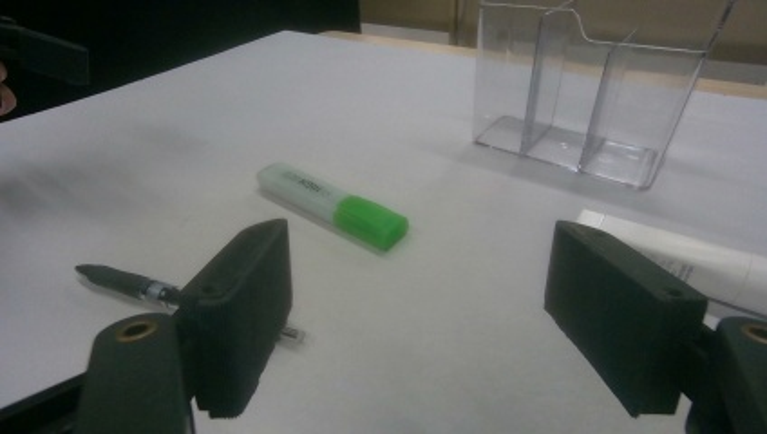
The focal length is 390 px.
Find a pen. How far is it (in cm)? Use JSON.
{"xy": [134, 284], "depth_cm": 20.9}
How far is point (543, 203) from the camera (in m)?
0.25
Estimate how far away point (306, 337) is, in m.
0.18
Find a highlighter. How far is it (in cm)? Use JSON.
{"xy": [344, 210], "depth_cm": 23.6}
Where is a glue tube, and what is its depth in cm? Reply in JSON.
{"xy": [726, 272], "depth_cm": 16.7}
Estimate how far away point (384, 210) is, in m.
0.23
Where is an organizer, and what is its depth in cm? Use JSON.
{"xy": [590, 64], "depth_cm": 23.4}
